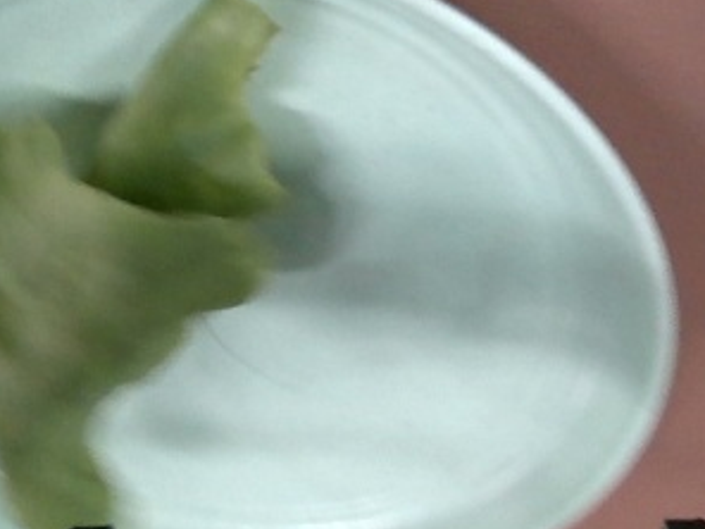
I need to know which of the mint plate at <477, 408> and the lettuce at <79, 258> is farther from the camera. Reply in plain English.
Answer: I think the mint plate.
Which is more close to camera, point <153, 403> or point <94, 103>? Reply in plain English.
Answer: It's point <94, 103>.
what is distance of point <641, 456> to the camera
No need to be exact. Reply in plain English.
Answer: Depth: 25 cm.
